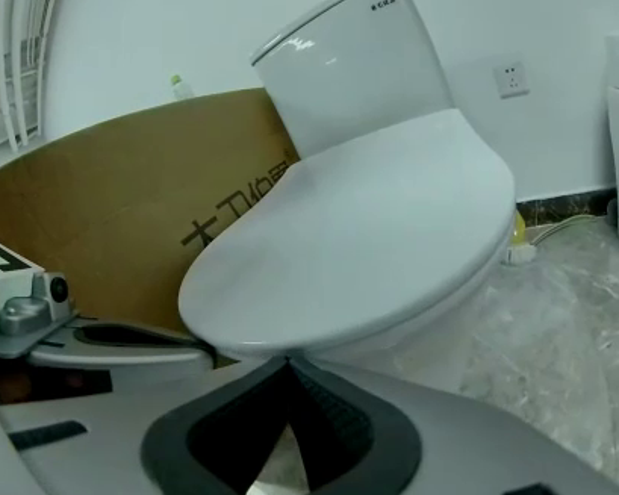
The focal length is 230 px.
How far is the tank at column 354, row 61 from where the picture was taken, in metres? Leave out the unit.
0.35
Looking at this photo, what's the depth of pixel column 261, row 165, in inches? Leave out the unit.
18
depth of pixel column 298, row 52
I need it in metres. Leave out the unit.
0.38
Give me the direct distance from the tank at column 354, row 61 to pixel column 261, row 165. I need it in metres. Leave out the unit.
0.28
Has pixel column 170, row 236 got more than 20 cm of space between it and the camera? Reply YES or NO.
YES
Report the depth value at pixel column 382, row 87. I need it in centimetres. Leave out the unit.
36
